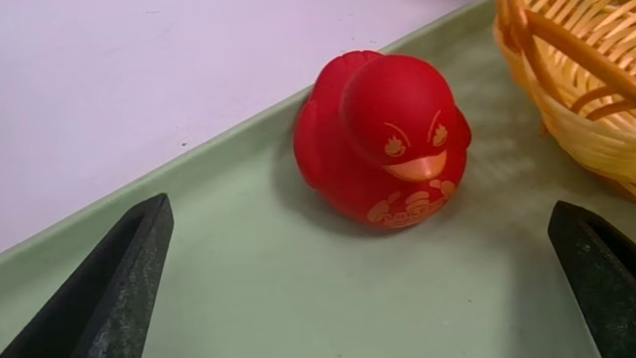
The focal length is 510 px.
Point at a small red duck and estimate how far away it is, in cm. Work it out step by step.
Location: (382, 134)
Opposite edges: (345, 215), (423, 61)
Size in pixels = sqrt((423 - 345)^2 + (215 - 61)^2) = 173 px
Actual size: about 4.2 cm
Distance from the camera = focal length * actual size / size in pixels = 510 * 4.2 / 173 = 12.4 cm
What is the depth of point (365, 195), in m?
0.13
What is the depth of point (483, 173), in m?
0.15
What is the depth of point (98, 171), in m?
0.16
